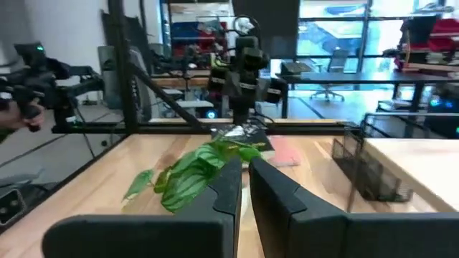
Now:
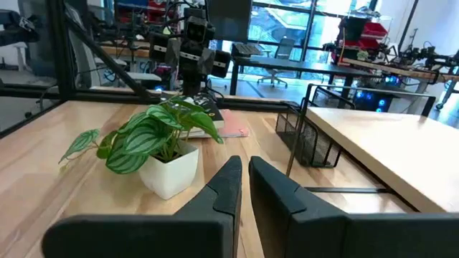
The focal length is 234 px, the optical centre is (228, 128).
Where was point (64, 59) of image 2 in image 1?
[129, 99]
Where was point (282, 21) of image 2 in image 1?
[333, 32]
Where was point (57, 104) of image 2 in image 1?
[123, 138]
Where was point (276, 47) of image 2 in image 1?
[328, 60]
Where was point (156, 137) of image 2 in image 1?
[205, 178]
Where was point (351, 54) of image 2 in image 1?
[419, 58]
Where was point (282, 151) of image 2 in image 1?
[341, 181]
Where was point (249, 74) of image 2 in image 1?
[301, 90]
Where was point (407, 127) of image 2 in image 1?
out of view
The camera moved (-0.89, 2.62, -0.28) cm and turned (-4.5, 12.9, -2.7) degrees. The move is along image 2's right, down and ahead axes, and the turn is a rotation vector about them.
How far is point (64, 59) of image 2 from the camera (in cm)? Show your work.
In image 1: (129, 99)
Lens distortion: small
With the camera's turn undone = (129, 99) rotated by (4.5, -12.9, 2.7) degrees = (59, 68)
Disparity in y = 68 - 59 = 9 px, too small to triangulate
Depth by eye ≈ 66.9 cm
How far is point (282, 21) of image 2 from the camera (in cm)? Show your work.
In image 1: (333, 32)
Lens distortion: small
With the camera's turn undone = (333, 32) rotated by (4.5, -12.9, 2.7) degrees = (282, 22)
Disparity in y = 22 - 21 = 1 px, too small to triangulate
Depth by eye ≈ 427.4 cm
